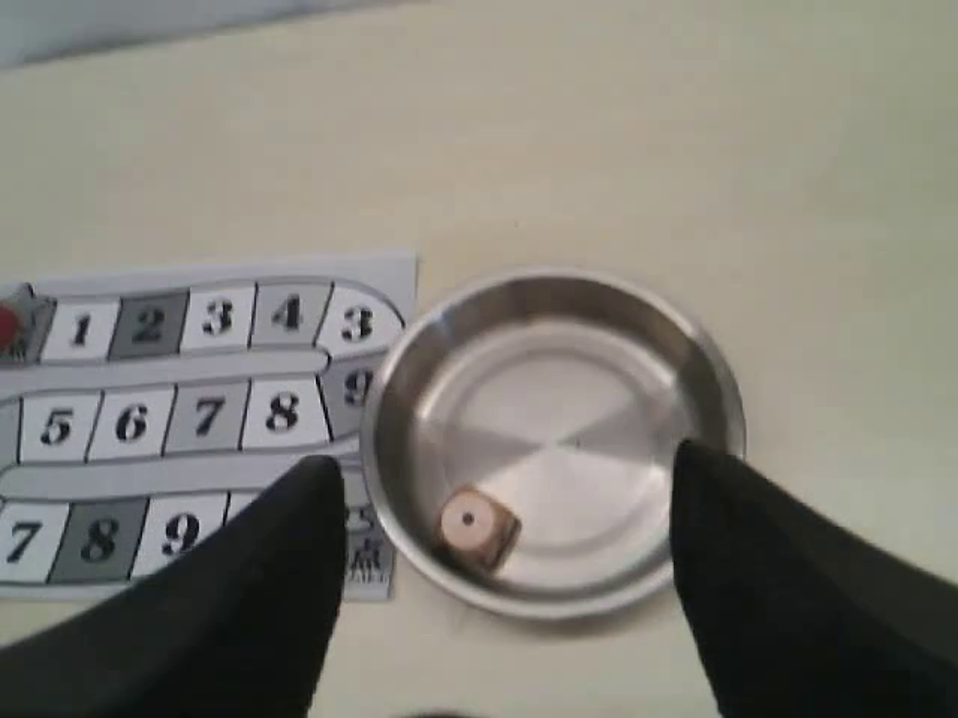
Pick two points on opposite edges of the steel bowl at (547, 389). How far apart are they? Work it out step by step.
True size ≈ 17.2 cm
Edge pixels: (454, 594), (634, 285)
Size in the image = √((634 - 454)² + (594 - 285)²) = 358 px
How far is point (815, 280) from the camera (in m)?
0.41
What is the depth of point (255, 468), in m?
0.41
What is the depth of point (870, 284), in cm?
40.0
